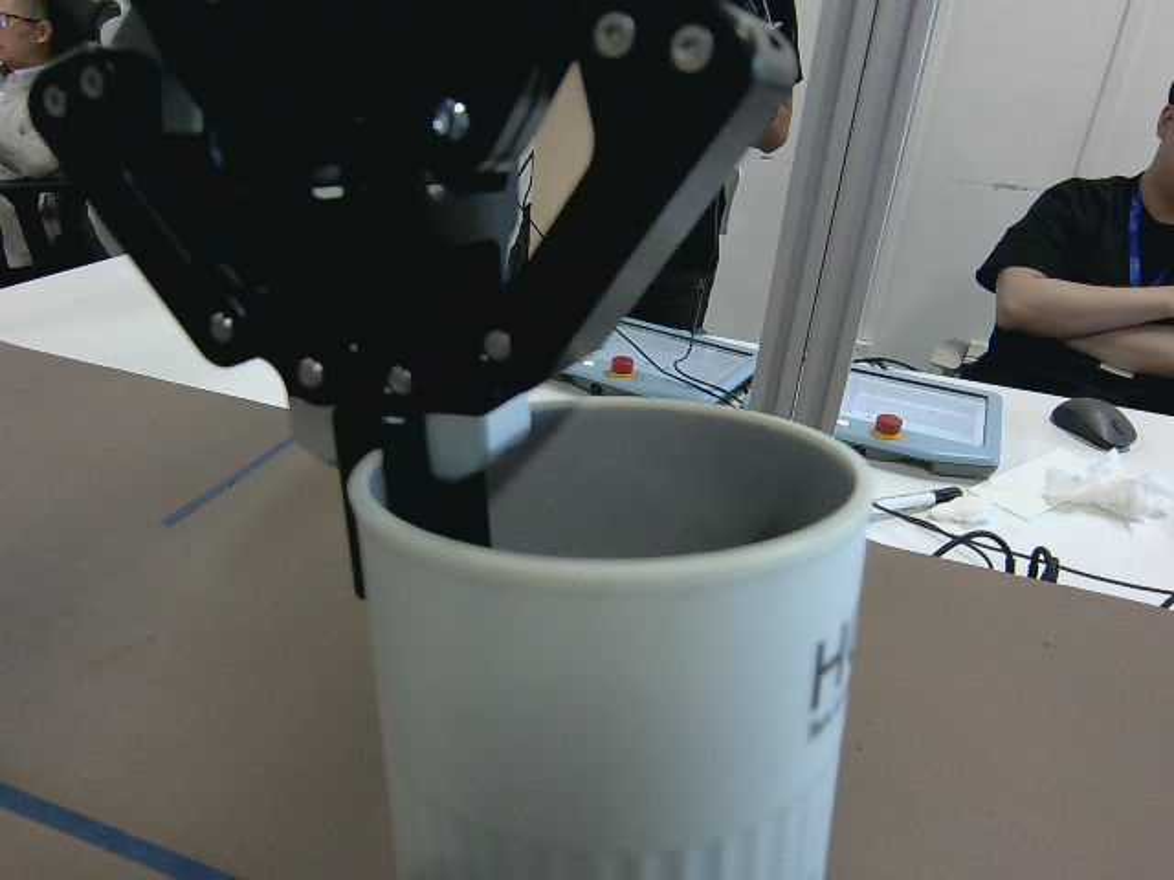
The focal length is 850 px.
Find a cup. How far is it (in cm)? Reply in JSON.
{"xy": [613, 682], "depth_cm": 10.6}
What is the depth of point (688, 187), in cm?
12.0
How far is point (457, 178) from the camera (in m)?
0.14
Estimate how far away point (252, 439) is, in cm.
71.1
